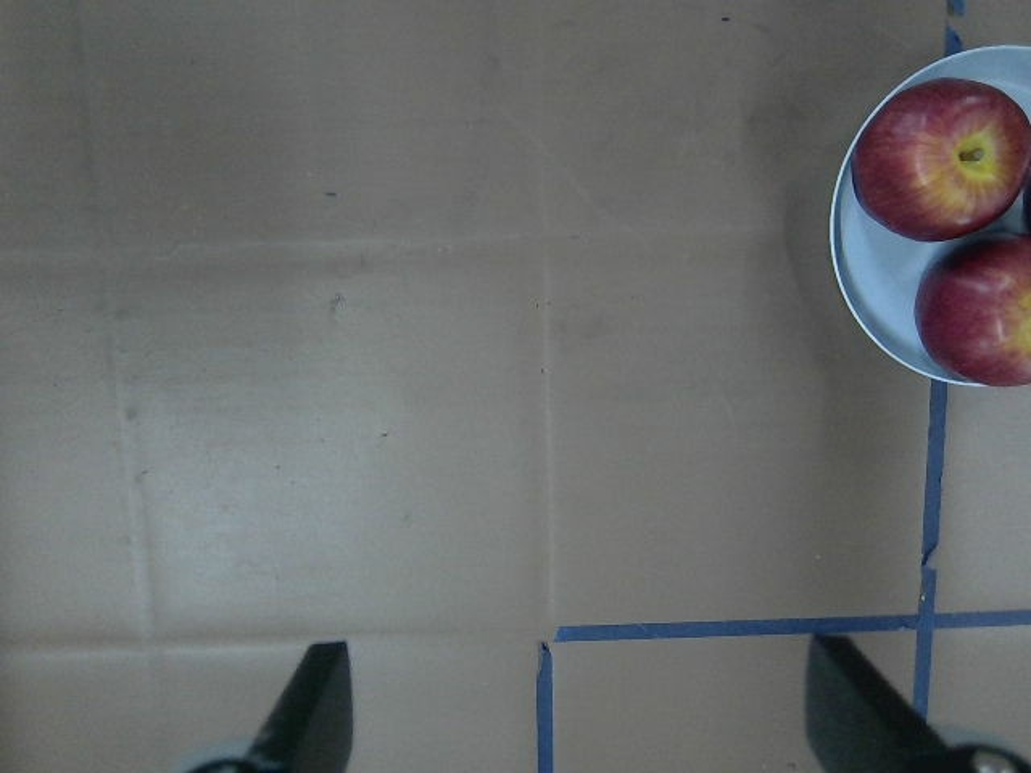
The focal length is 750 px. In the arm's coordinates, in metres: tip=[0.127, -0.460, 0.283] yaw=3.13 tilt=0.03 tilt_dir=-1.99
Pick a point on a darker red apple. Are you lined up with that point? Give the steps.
Darker red apple: at (943, 153)
Where the gripper would land: (538, 449)
Offset right in the picture ≈ 0.190 m
Offset up in the picture ≈ 0.149 m
Picture right, in the arm's axes = (cos(yaw), sin(yaw)) = (cos(3.13), sin(3.13)) = (-1.000, 0.012)
Picture up, in the arm's axes = (-sin(yaw), cos(yaw)) = (-0.012, -1.000)
Move = offset right × picture right + offset up × picture up = 0.190 × (-1.000, 0.012) + 0.149 × (-0.012, -1.000) = (-0.192, -0.147) m
Goal = tip + move = (0.127, -0.460) + (-0.192, -0.147) = (-0.065, -0.607) m
Length of the move = √((-0.192)² + (-0.147)²) = 0.242 m
Lined up (within 0.02 m)? 0.242 ≥ 0.02, so no
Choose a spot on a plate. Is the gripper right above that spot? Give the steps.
Plate: at (878, 264)
Where the gripper would land: (538, 449)
Offset right in the picture ≈ 0.192 m
Offset up in the picture ≈ 0.103 m
Picture right, in the arm's axes = (cos(yaw), sin(yaw)) = (cos(3.13), sin(3.13)) = (-1.000, 0.012)
Picture up, in the arm's axes = (-sin(yaw), cos(yaw)) = (-0.012, -1.000)
Move = offset right × picture right + offset up × picture up = 0.192 × (-1.000, 0.012) + 0.103 × (-0.012, -1.000) = (-0.193, -0.101) m
Goal = tip + move = (0.127, -0.460) + (-0.193, -0.101) = (-0.066, -0.561) m
Length of the move = √((-0.193)² + (-0.101)²) = 0.218 m
Lined up (within 0.02 m)? 0.218 ≥ 0.02, so no
